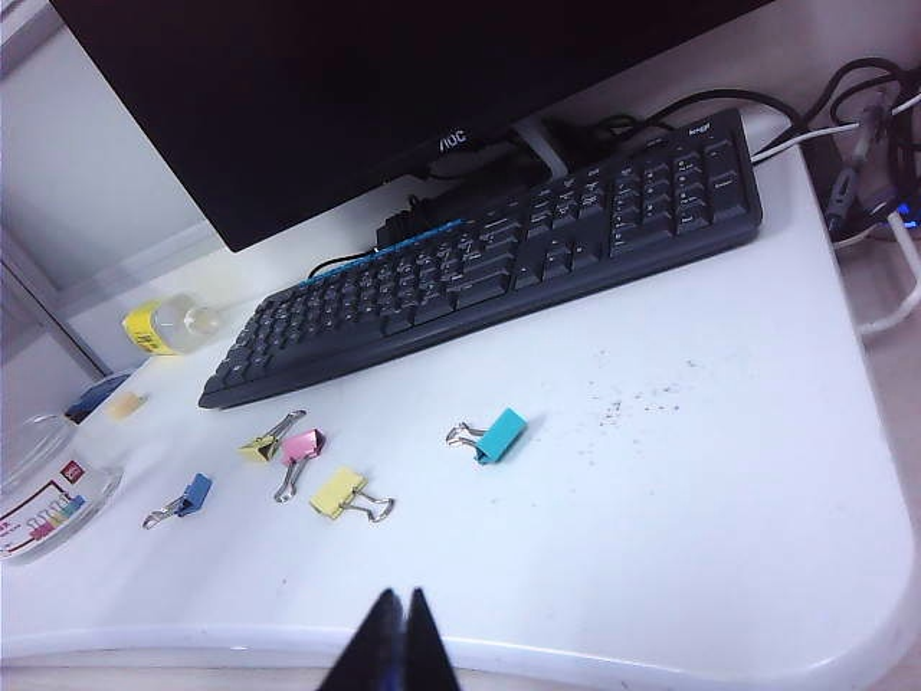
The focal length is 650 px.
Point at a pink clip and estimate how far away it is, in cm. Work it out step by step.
Location: (305, 445)
Endpoints: (284, 453), (324, 439)
Size in the image = sqrt((324 - 284)**2 + (453 - 439)**2) = 42 px
Actual size ~ 2.6 cm
Depth = focal length * actual size / size in the image = 650 * 2.6 / 42 = 40.2 cm
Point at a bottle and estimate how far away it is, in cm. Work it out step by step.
Location: (164, 327)
Endpoints: (166, 300), (178, 353)
Size in the image = sqrt((178 - 166)**2 + (353 - 300)**2) = 54 px
Actual size ~ 5.7 cm
Depth = focal length * actual size / size in the image = 650 * 5.7 / 54 = 68.6 cm
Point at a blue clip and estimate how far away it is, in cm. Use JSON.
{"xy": [491, 442], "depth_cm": 30.2}
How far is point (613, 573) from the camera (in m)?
0.226
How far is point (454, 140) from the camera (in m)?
0.498
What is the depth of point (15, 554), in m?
0.469
